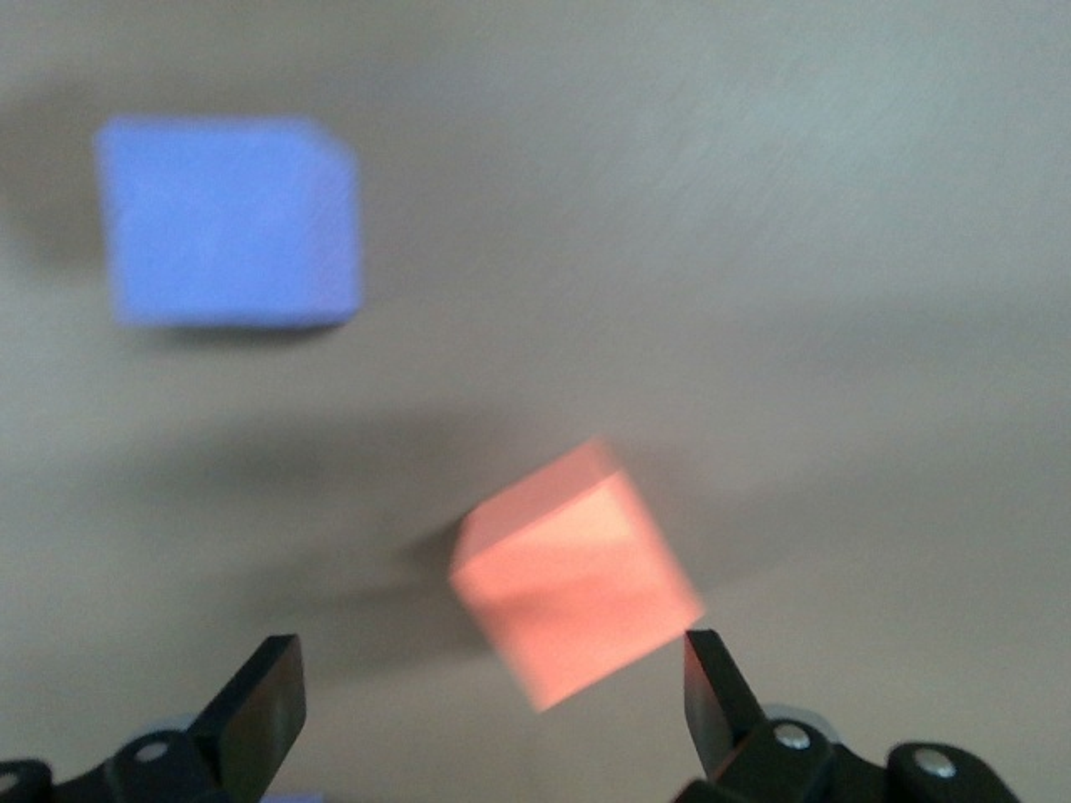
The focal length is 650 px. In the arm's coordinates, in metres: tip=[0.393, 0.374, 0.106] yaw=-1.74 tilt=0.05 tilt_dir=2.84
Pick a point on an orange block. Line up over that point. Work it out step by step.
Orange block: at (578, 571)
Where the gripper would land: (505, 566)
Offset right in the image: about 0.024 m
Offset up in the image: about -0.002 m
Image right, in the arm's axes = (cos(yaw), sin(yaw)) = (cos(-1.74), sin(-1.74)) = (-0.168, -0.986)
Image up, in the arm's axes = (-sin(yaw), cos(yaw)) = (0.986, -0.168)
Move = offset right * image right + offset up * image up = 0.024 * (-0.168, -0.986) + (-0.002) * (0.986, -0.168) = (-0.006, -0.023) m
Target = tip + move = (0.393, 0.374) + (-0.006, -0.023) = (0.387, 0.351) m
Length of the move = sqrt((-0.006)^2 + (-0.023)^2) = 0.024 m
Lined up before moving (within 0.02 m)? 0.024 >= 0.02, so no
